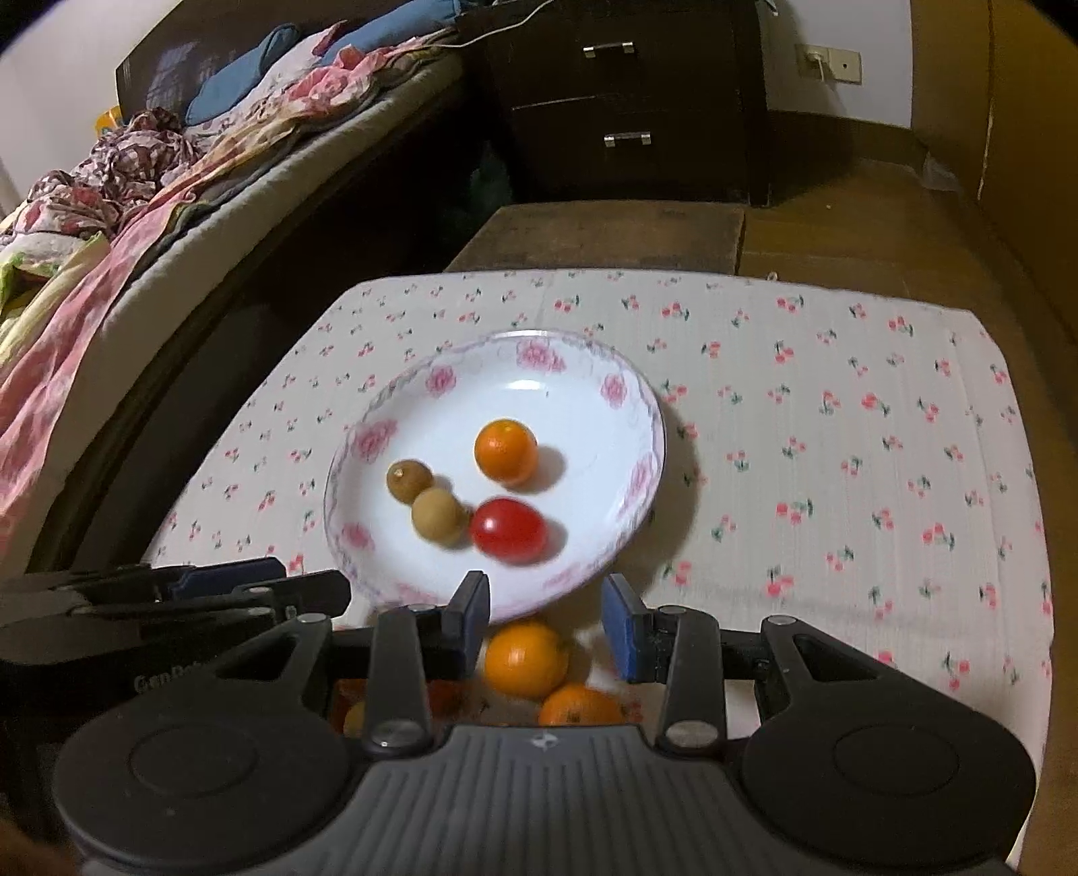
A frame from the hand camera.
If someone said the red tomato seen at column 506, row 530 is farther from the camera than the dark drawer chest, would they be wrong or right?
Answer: Wrong
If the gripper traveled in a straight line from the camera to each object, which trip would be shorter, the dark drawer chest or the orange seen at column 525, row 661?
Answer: The orange
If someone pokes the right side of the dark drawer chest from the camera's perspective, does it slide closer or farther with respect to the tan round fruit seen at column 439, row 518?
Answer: Closer
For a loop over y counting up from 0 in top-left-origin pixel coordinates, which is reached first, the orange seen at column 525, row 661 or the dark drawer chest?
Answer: The dark drawer chest
